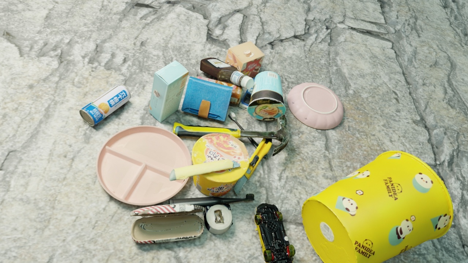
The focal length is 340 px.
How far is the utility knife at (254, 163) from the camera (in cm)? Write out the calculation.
Edges: (270, 139), (234, 193)
Actual size across the line of sight ≈ 17.6 cm
Size in the image = √((270 − 234)² + (193 − 139)²) = 65 px
Depth = focal length × actual size ÷ size in the image = 340 × 17.6 ÷ 65 = 92.1 cm
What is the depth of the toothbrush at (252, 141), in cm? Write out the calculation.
Edges: (229, 112), (268, 157)
Actual size across the line of sight ≈ 17.2 cm
Size in the image = √((268 − 229)² + (157 − 112)²) = 60 px
Depth = focal length × actual size ÷ size in the image = 340 × 17.2 ÷ 60 = 97.5 cm
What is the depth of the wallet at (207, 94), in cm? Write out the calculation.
Edges: (185, 93), (229, 104)
Actual size across the line of sight ≈ 13.2 cm
Size in the image = √((229 − 185)² + (104 − 93)²) = 45 px
Depth = focal length × actual size ÷ size in the image = 340 × 13.2 ÷ 45 = 99.7 cm
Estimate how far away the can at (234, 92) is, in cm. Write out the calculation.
Edges: (196, 77), (241, 94)
Actual size across the line of sight ≈ 14.6 cm
Size in the image = √((241 − 196)² + (94 − 77)²) = 48 px
Depth = focal length × actual size ÷ size in the image = 340 × 14.6 ÷ 48 = 103.4 cm
